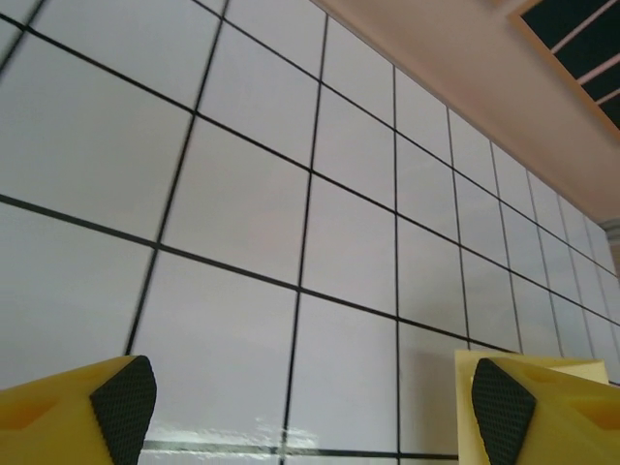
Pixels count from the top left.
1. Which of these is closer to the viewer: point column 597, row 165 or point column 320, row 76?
Point column 320, row 76 is nearer.
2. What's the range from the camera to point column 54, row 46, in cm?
The camera is 21.9 cm from point column 54, row 46.
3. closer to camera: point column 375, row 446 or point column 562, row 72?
point column 375, row 446
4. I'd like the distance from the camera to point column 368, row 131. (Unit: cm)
Roughly 37.6 cm from the viewpoint.
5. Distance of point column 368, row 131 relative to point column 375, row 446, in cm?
That's roughly 27.3 cm.
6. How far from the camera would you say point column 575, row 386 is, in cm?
Estimated at 7.4 cm.
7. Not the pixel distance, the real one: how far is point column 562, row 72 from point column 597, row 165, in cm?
roughly 23.3 cm
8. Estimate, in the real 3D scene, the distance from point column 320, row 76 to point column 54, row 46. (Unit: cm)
Best guess: 21.3 cm.
